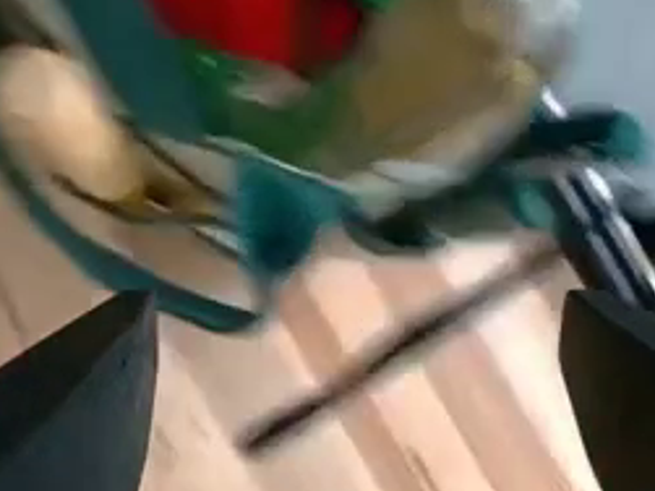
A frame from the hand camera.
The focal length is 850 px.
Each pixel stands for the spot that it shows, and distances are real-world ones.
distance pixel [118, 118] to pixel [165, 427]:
15.5 cm
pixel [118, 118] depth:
19.8 cm
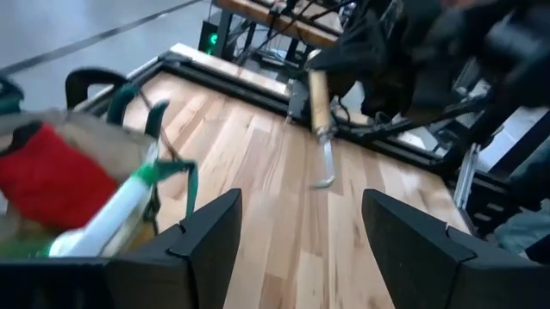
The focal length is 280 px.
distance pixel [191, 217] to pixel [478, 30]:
31.7 cm
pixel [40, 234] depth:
22.5 cm
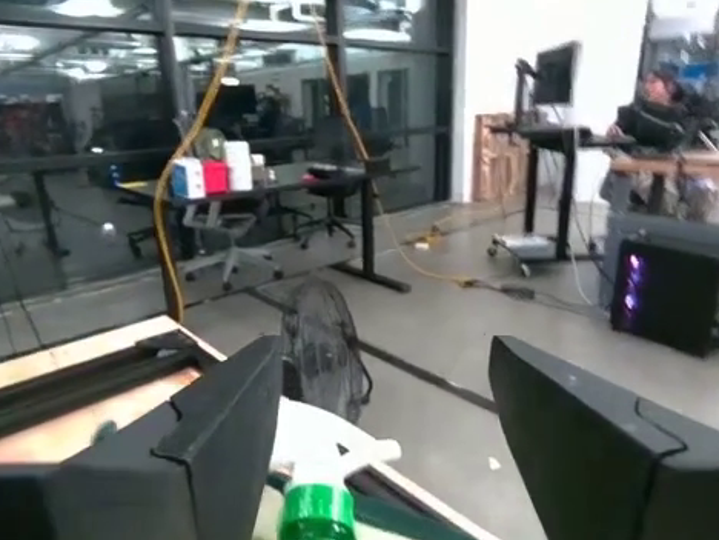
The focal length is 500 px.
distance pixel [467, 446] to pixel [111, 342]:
142.5 cm
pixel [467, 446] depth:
178.3 cm
